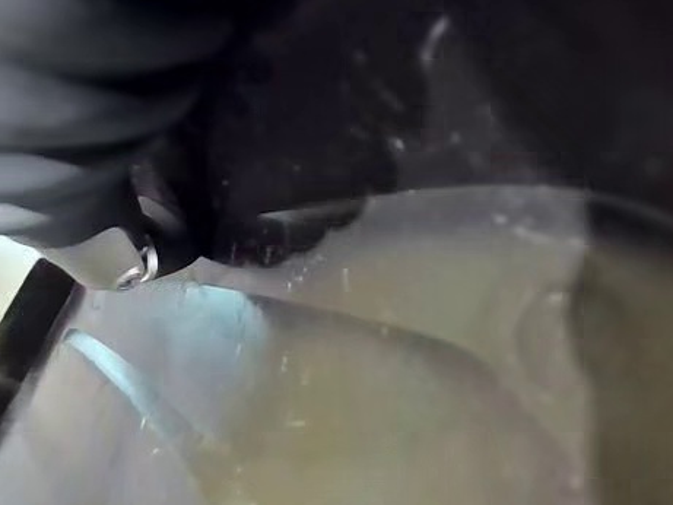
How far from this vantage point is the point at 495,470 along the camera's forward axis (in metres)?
0.08

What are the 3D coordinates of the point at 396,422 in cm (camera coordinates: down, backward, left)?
(3.4, -9.5, -1.2)

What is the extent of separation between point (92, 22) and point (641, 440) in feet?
0.32

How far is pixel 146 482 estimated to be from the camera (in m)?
0.12

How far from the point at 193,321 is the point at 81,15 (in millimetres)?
90

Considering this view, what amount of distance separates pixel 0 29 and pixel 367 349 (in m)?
0.09

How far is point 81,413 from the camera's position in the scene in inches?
5.33

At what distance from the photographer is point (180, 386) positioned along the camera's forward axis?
0.422 ft

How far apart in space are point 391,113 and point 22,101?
0.07m

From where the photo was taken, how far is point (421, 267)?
0.341ft

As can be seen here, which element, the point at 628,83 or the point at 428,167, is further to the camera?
the point at 428,167

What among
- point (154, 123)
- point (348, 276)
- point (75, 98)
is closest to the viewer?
point (75, 98)

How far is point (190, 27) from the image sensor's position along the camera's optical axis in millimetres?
79

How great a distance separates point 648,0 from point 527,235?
41 millimetres

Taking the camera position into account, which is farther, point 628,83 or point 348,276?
point 348,276

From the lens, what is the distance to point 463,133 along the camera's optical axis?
100mm

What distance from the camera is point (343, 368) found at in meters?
0.11

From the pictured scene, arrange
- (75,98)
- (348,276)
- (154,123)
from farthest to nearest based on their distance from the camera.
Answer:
(348,276) > (154,123) > (75,98)

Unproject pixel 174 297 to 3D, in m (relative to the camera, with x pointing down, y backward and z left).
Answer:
(0.013, -0.133, 0.048)

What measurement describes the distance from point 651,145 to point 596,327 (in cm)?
3.1

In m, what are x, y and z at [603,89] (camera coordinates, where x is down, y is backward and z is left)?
(-0.028, -0.084, -0.045)

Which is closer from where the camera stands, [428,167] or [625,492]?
[625,492]

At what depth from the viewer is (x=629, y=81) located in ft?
0.27
